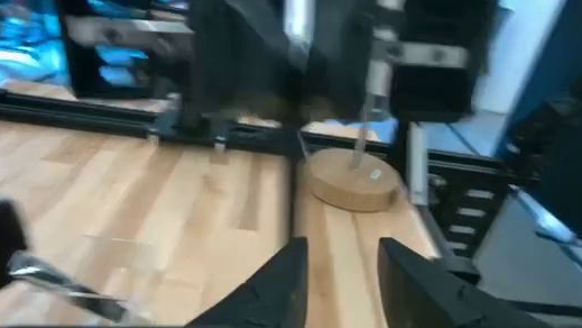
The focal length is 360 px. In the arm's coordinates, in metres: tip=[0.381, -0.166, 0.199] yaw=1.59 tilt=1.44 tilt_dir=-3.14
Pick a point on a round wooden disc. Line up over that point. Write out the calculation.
Round wooden disc: pixel (354, 187)
Where the gripper would land: below the picture
Error right in the picture ≈ 0.072 m
Error up in the picture ≈ 0.383 m
Picture right, in the arm's axes = (cos(yaw), sin(yaw)) = (cos(1.59), sin(1.59)) = (-0.019, 1.000)
Picture up, in the arm's axes = (-sin(yaw), cos(yaw)) = (-1.000, -0.019)
Move = error right * picture right + error up * picture up = 0.072 * (-0.019, 1.000) + 0.383 * (-1.000, -0.019) = (-0.384, 0.065) m
New position = tip + move = (0.381, -0.166) + (-0.384, 0.065) = (-0.003, -0.101) m
Distance to move = sqrt((-0.384)^2 + 0.065^2) = 0.389 m
Lined up to begin with (within 0.02 m)? 0.389 >= 0.02, so no
